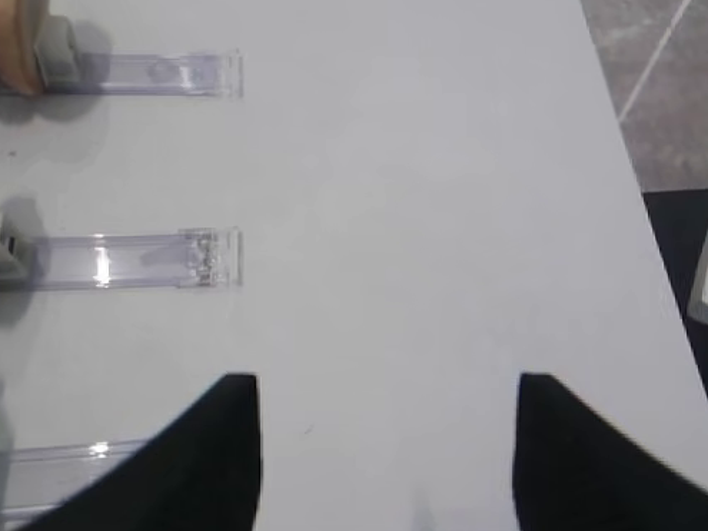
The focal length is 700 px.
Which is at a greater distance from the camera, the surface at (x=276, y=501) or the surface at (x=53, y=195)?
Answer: The surface at (x=53, y=195)
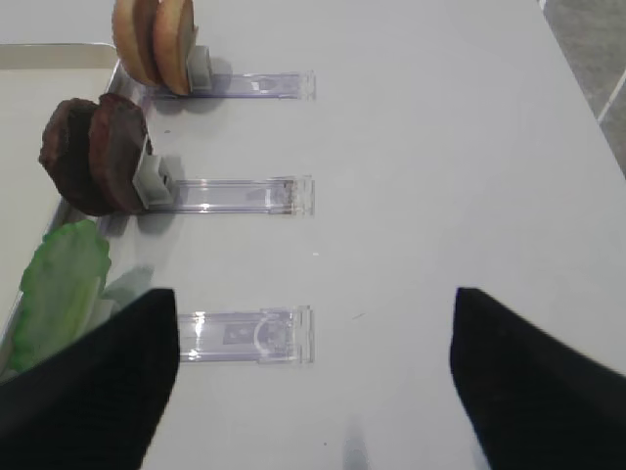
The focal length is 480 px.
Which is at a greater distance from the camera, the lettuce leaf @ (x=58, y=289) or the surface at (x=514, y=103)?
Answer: The surface at (x=514, y=103)
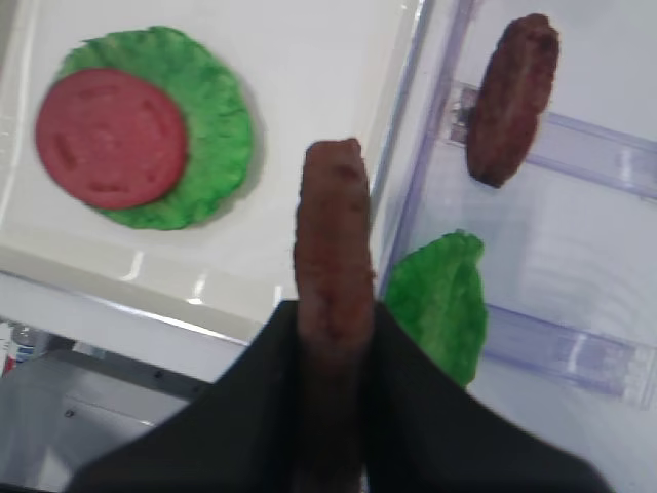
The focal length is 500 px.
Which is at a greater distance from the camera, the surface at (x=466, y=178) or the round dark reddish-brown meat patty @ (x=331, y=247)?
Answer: The surface at (x=466, y=178)
